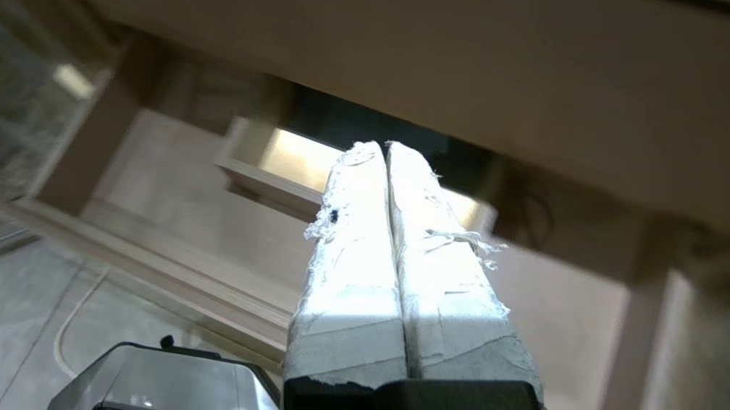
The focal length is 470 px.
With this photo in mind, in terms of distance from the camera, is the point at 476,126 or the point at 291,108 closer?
the point at 476,126

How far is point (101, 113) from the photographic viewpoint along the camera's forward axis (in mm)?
748

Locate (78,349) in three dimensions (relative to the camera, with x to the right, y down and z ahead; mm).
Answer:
(-588, 296, 951)

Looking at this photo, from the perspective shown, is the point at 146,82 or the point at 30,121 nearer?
the point at 146,82

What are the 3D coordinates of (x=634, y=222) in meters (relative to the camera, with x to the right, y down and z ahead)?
(0.433, 0.027, 0.784)

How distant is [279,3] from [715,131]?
436mm

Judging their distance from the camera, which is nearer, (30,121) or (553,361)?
(553,361)

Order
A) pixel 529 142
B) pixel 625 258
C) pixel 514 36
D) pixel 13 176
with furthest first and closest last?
pixel 13 176 → pixel 625 258 → pixel 529 142 → pixel 514 36

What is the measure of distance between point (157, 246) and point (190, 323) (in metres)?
0.267

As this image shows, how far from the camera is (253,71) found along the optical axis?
0.805 m

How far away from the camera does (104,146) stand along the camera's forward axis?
0.780m

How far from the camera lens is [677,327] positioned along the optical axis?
2.082 ft

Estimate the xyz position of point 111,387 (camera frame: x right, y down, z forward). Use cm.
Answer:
(-39.2, 28.1, 71.9)

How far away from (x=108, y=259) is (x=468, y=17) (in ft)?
1.714

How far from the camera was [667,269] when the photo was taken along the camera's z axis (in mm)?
688

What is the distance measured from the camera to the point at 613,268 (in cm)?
76.7

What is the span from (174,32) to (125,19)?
98 millimetres

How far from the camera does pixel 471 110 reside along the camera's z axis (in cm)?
55.2

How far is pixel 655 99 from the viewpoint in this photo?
41.8cm

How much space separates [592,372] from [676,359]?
13.0 centimetres

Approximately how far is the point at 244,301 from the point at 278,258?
0.093 metres

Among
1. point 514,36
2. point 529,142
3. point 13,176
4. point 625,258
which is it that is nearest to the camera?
point 514,36

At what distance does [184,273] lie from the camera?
0.675 m
